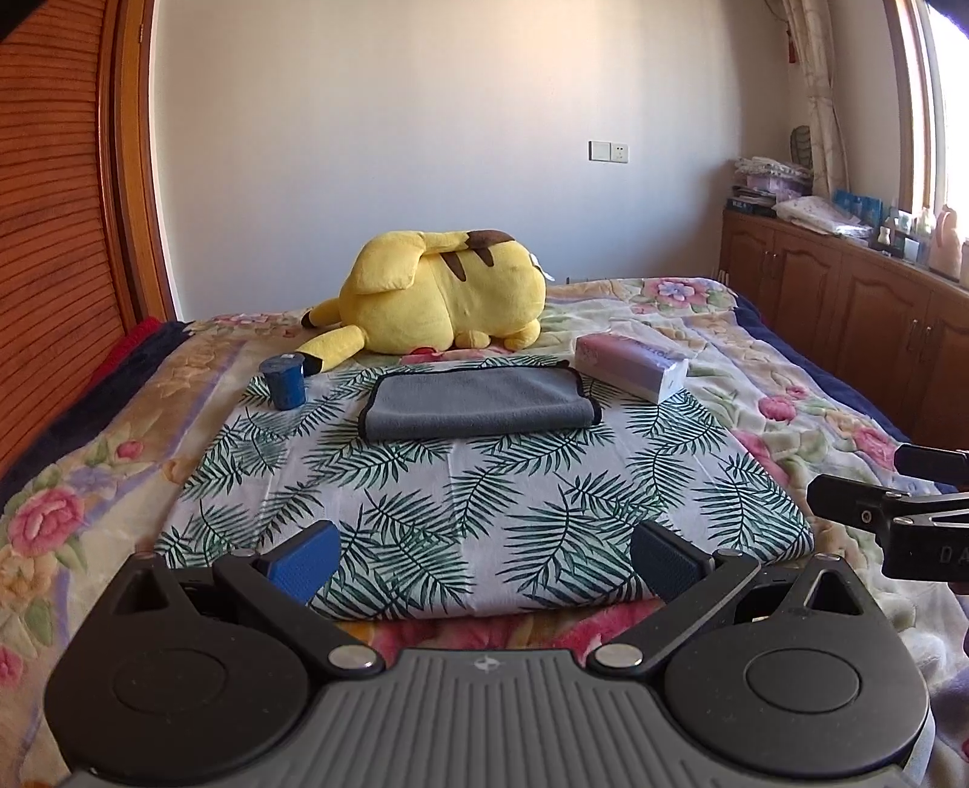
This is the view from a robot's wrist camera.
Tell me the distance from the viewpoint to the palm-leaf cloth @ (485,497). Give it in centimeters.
roughly 44.4 centimeters

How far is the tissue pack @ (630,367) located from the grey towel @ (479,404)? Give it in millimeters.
roughly 222 millimeters

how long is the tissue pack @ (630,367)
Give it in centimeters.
roughly 17.6 centimeters

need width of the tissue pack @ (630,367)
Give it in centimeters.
roughly 7.3 centimeters

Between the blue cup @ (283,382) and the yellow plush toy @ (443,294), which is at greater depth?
the yellow plush toy

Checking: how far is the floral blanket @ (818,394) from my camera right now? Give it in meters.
roughly 0.666 meters

